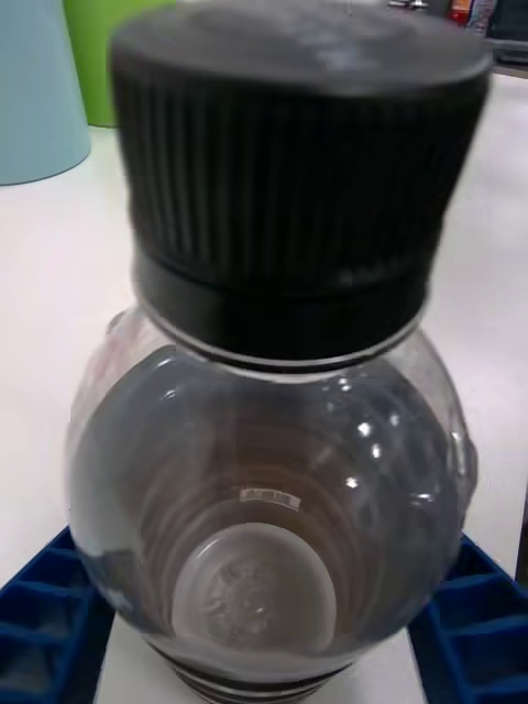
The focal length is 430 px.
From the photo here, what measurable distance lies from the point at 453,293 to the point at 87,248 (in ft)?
0.89

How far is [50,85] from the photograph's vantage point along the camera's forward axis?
1.191ft

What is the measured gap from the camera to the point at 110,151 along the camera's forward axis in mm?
446

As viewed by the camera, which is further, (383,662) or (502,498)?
(502,498)

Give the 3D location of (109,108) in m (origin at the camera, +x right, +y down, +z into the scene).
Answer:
(-0.167, -0.268, 0.467)

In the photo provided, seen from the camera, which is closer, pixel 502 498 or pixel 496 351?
pixel 502 498

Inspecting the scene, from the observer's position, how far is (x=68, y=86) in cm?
38.4

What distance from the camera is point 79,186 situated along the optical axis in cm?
39.2

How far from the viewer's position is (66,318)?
27.1 cm

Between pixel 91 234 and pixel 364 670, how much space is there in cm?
32.7

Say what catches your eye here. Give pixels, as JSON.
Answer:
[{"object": "bottle", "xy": [275, 440]}]

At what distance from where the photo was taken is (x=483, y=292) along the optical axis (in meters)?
0.31

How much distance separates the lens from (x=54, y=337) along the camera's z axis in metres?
0.26

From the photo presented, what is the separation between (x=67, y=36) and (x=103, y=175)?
0.377 ft

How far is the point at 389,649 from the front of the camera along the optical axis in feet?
0.53

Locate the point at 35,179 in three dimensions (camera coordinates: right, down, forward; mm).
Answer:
(-209, -161, 394)

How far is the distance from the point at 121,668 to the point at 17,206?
1.170 feet

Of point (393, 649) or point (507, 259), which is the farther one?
point (507, 259)
